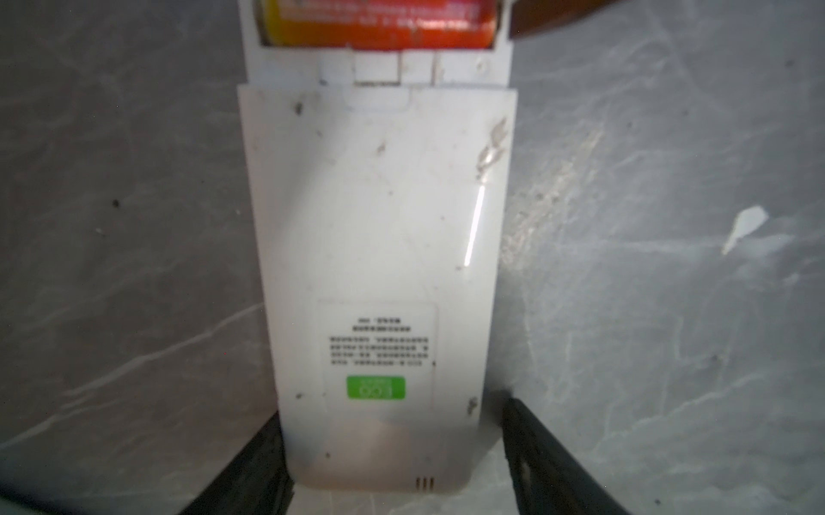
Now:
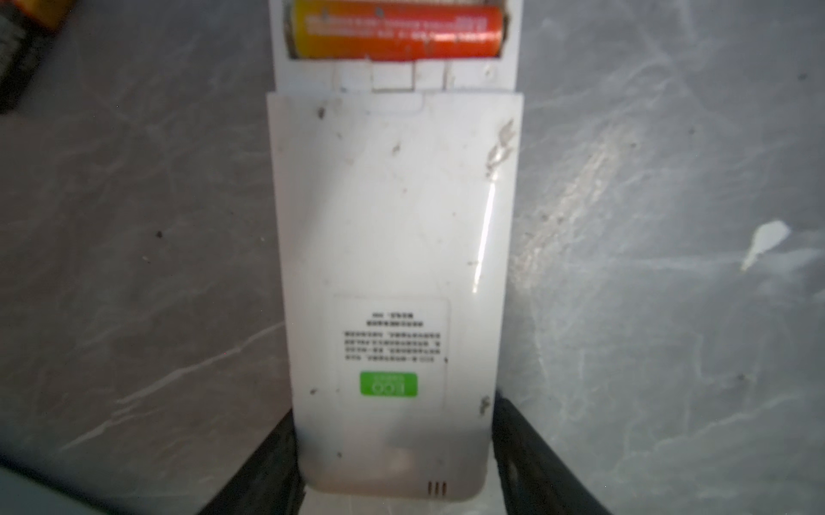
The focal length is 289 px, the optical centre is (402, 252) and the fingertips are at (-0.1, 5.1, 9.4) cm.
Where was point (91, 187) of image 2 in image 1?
[31, 145]
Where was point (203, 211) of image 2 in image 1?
[169, 178]
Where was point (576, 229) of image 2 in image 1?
[570, 209]
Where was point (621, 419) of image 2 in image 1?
[603, 400]
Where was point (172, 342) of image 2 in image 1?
[131, 326]
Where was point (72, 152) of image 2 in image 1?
[4, 101]
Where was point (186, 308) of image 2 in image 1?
[148, 288]
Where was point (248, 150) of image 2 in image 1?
[223, 110]
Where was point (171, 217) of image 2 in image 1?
[130, 184]
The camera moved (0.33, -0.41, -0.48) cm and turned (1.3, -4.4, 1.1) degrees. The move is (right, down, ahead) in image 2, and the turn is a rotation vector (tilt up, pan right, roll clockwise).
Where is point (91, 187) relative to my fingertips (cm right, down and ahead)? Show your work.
In image 1: (31, 145)
Lens distortion: small
Corrected for the turn = (31, 145) rotated by (-1.3, 4.4, -1.1) degrees = (85, 168)
Shift in y = 168 - 187 = -19 px
Pixels from centre = 168 - 252 = -84 px
Depth = (focal length * move down - pixels from centre * move ahead) / shift = (289 * (-0.41) - (-84) * (-0.48)) / (-19) = (-118.49 - 40.32) / (-19) = -158.81 / (-19) = 8.4 cm
Right of the camera = (x - centre x) * depth / focal length = (91 - 402) * 8.4 / 289 = -9.0 cm
Down from the camera = (y - centre y) * depth / focal length = (187 - 252) * 8.4 / 289 = -1.9 cm
From the fingertips = (right, down, depth) - fingertips = (-9.0, -1.9, 8.4) - (-0.1, 5.1, 9.4) = (-8.9, -7.0, -1.0) cm
Would the fingertips close on that exact spot? no
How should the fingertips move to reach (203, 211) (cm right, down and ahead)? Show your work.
In image 1: (169, 178)
Lens distortion: small, but non-square pixels can throw off triangulation
Depth by eye: about 8.8 cm
Right of the camera = (x - centre x) * depth / focal length = (203 - 402) * 8.8 / 289 = -6.1 cm
Down from the camera = (y - centre y) * depth / focal length = (211 - 252) * 8.8 / 289 = -1.2 cm
From the fingertips = (right, down, depth) - fingertips = (-6.1, -1.2, 8.8) - (-0.1, 5.1, 9.4) = (-6.0, -6.3, -0.6) cm
Would the fingertips close on that exact spot? no
